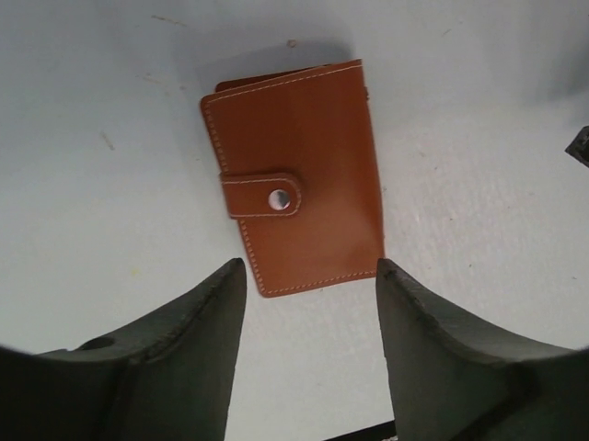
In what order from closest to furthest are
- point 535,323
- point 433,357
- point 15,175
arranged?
point 433,357
point 15,175
point 535,323

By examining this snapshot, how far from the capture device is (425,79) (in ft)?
0.632

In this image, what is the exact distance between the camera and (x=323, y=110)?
6.95 inches

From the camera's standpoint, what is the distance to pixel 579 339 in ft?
0.807

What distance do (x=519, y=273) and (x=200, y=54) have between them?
0.215 m

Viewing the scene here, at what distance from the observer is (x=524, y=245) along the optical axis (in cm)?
22.3

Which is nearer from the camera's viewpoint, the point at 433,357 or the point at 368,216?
the point at 433,357

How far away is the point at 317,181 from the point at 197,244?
82mm

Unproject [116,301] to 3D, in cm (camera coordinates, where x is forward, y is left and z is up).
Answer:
(23.9, 10.5, -4.8)

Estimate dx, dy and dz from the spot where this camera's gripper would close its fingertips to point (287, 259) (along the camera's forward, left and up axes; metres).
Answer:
(0.052, 0.009, -0.001)

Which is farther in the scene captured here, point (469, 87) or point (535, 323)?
point (535, 323)

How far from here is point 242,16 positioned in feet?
0.606

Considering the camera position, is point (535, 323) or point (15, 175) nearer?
point (15, 175)

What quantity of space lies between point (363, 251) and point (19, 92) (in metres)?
0.186

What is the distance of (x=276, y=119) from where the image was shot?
178 millimetres

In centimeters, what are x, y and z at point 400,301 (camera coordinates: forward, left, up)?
(10.5, -2.9, -2.2)

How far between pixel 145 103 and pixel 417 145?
0.457 ft

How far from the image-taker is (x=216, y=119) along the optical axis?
17.8 cm

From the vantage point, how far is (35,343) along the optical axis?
0.250 metres

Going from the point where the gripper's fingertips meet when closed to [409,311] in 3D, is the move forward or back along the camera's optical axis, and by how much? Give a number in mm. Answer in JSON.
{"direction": "back", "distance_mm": 53}

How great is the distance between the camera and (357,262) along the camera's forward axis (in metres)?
0.201

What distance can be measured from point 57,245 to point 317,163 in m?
0.155

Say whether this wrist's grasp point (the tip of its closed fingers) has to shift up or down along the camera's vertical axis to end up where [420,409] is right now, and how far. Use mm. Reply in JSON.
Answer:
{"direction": "down", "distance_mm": 25}

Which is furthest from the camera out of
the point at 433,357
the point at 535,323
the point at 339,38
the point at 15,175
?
the point at 535,323

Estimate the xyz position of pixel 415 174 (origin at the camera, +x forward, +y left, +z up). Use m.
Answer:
(0.209, -0.065, 0.025)

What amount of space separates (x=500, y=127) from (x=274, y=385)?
207 millimetres

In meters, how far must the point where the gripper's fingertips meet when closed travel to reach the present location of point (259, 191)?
0.054
